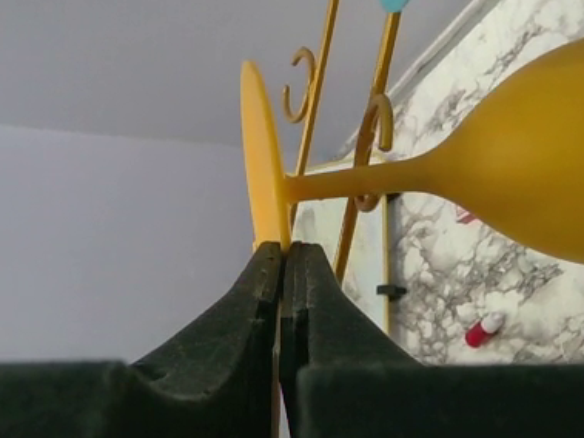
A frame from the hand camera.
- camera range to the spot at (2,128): 1041 mm
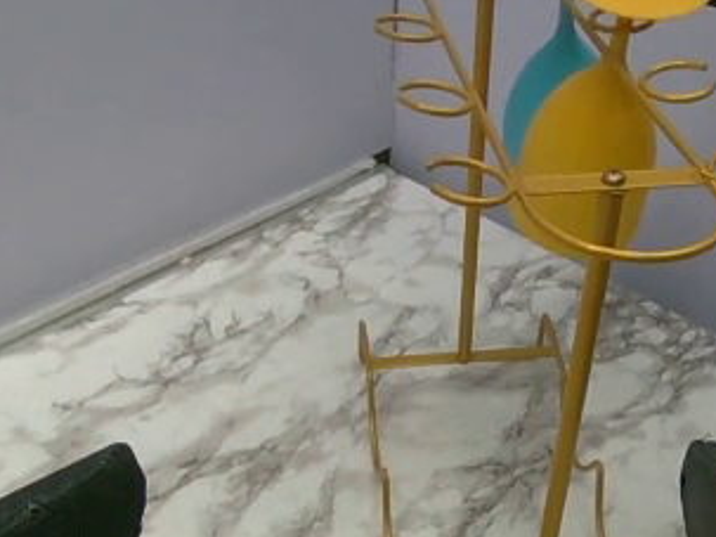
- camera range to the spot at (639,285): 905 mm
